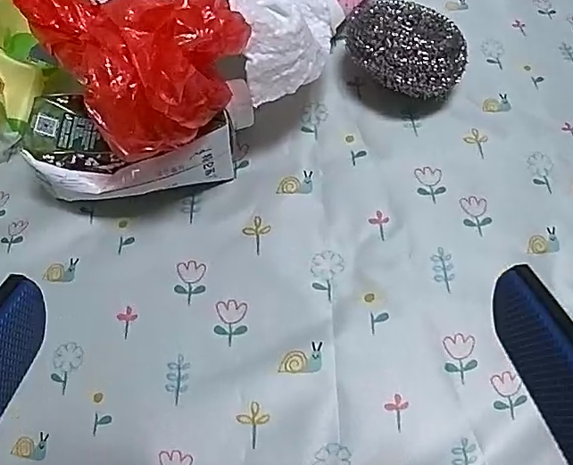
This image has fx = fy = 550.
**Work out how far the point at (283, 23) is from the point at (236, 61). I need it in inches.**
about 1.5 inches

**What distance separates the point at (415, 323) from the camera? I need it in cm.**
about 25.5 centimetres

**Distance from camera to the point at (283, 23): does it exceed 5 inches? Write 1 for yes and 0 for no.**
1

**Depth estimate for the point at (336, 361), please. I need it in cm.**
about 24.9 centimetres

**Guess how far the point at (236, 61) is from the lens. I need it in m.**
about 0.238 metres

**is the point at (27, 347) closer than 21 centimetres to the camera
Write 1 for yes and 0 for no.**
1

